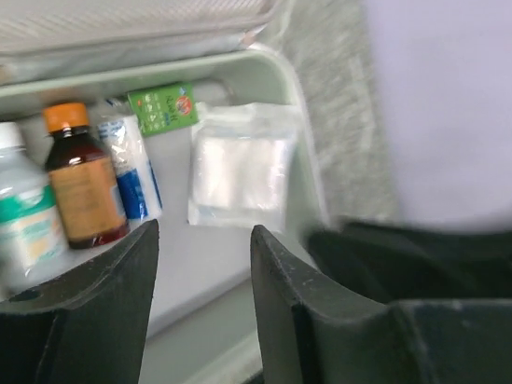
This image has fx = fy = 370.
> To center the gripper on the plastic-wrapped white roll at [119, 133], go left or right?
left
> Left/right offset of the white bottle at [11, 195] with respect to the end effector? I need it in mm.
left: 118 mm
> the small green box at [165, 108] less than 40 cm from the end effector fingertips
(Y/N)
Y
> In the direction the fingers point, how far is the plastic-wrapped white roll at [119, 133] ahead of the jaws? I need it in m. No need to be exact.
about 0.12 m
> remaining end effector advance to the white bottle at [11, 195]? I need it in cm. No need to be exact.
about 5 cm
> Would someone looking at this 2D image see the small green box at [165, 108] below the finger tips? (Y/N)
N
